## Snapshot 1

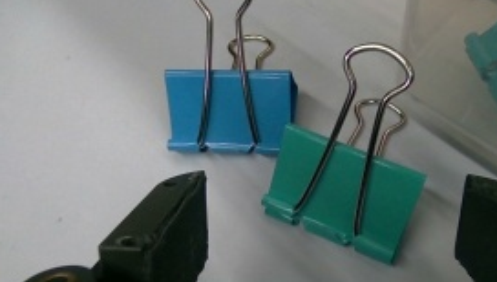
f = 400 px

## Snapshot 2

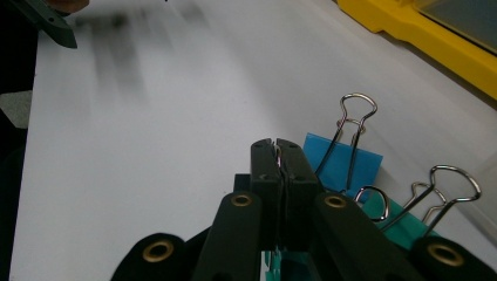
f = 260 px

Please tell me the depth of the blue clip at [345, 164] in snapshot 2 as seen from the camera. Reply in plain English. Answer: Depth: 139 mm.
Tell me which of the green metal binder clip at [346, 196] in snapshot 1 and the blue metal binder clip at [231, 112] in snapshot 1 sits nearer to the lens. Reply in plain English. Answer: The green metal binder clip is in front.
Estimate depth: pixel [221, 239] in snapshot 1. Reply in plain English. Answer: Approximately 124 mm.
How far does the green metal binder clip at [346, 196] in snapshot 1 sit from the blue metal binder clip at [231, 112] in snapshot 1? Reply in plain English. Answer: My estimate is 47 mm.
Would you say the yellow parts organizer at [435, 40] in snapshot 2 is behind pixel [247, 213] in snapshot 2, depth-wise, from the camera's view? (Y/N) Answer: Y
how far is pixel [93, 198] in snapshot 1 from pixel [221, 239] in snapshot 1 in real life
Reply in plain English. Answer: That's roughly 48 mm.
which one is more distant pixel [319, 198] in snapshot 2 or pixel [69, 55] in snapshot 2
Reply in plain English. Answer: That would be pixel [69, 55] in snapshot 2.
